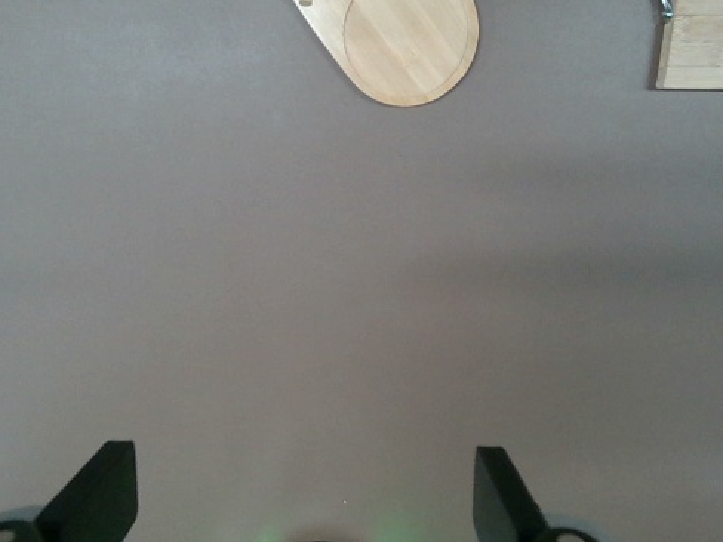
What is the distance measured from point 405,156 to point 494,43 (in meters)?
0.138

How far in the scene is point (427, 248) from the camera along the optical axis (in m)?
0.617

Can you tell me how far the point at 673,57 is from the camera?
545 millimetres

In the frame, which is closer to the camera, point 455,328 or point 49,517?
point 49,517

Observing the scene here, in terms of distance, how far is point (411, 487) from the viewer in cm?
70.3

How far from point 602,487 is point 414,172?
444 millimetres

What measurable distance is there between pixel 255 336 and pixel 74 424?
25.6 centimetres

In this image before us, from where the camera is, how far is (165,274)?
62.8 centimetres

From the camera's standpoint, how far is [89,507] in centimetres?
12.2

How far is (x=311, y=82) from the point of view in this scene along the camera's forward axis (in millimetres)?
570

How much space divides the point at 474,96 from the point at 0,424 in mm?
671

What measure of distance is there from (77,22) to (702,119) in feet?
2.070

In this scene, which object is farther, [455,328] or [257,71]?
[455,328]

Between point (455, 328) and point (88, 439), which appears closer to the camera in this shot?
point (455, 328)

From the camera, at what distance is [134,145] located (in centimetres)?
58.9

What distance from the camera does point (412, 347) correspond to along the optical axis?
650 mm

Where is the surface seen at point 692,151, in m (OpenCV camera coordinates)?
(0.335, -0.121, 0.586)

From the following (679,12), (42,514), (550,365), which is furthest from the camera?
(550,365)

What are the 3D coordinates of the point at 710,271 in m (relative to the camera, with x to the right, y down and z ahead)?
(0.372, 0.001, 0.622)

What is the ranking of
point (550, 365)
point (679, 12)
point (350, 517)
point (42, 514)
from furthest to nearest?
point (350, 517)
point (550, 365)
point (679, 12)
point (42, 514)

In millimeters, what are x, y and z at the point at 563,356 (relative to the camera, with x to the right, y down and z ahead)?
(226, 95, 651)

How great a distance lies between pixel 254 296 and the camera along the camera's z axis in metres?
0.635

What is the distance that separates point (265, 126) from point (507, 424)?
43.2cm
